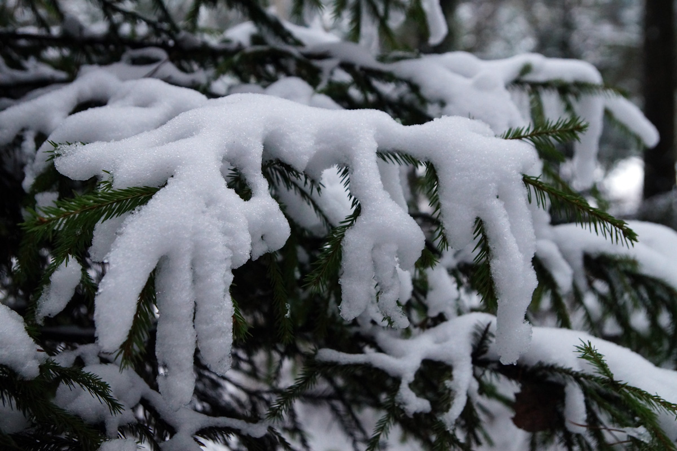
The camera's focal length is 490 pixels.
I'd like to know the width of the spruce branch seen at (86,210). 2.9 cm
